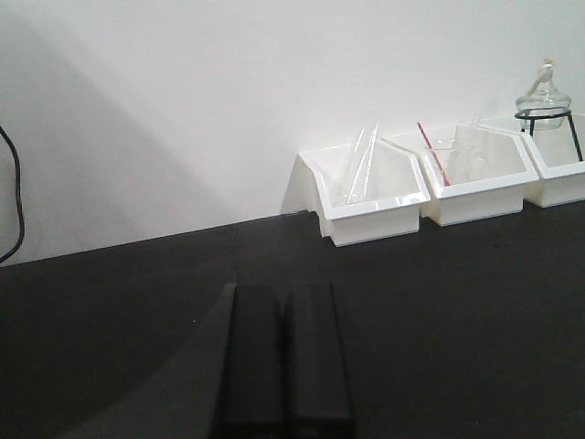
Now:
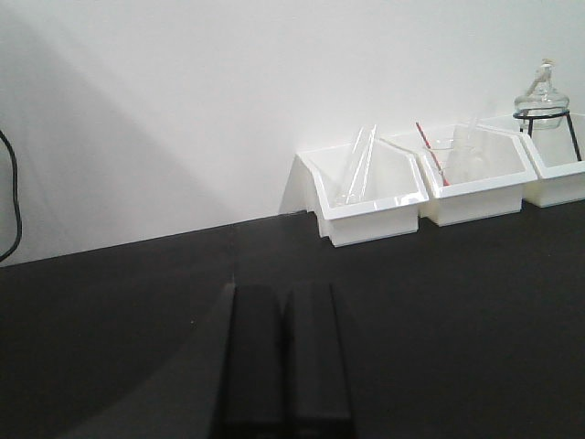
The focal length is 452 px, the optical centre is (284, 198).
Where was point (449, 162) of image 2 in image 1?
[450, 162]
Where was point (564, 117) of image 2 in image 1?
[565, 117]
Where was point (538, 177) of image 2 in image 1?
[540, 178]
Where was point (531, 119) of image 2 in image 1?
[533, 119]
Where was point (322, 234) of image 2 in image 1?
[323, 234]
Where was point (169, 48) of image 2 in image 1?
[171, 49]
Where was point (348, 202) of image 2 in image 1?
[350, 202]
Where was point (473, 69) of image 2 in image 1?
[475, 69]
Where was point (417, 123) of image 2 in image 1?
[418, 124]
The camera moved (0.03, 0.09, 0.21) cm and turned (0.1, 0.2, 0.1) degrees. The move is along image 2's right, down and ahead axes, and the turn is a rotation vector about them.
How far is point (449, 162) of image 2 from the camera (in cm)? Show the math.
In image 1: (450, 162)
Lens distortion: small
Without the rotation = (450, 162) rotated by (-0.1, -0.2, -0.1) degrees = (448, 163)
Parallax in x = 448 - 449 = -1 px, too small to triangulate
Estimated depth: about 86.3 cm
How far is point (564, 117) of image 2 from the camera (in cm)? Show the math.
In image 1: (565, 117)
Lens distortion: small
Without the rotation = (565, 117) rotated by (-0.1, -0.2, -0.1) degrees = (563, 118)
Parallax in x = 563 - 564 = -1 px, too small to triangulate
Estimated depth: about 74.3 cm
